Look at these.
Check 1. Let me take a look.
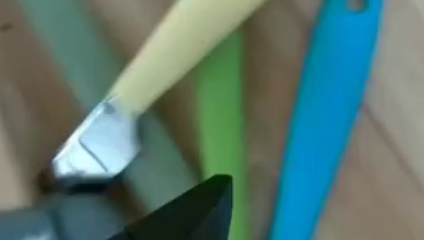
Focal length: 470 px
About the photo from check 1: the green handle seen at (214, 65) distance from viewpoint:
5.0 in
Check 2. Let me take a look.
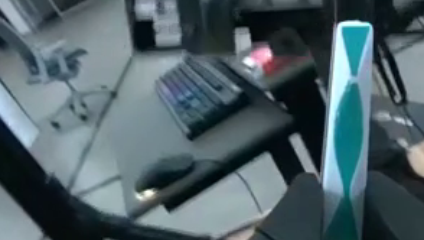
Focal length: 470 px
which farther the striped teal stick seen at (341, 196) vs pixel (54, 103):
pixel (54, 103)
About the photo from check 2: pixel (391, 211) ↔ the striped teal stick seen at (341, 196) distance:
0.5 in
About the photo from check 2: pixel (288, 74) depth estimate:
35.3 in
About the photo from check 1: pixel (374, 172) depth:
5.4 in
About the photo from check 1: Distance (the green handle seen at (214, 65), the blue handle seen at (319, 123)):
1.3 in
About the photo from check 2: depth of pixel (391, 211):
3.1 in
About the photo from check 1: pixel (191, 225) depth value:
3.1 in
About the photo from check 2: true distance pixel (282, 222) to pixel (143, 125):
45.8 in
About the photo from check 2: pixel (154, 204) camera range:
35.7 in
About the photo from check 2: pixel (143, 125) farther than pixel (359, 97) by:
44.7 in
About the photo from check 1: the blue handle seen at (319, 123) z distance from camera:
5.1 in
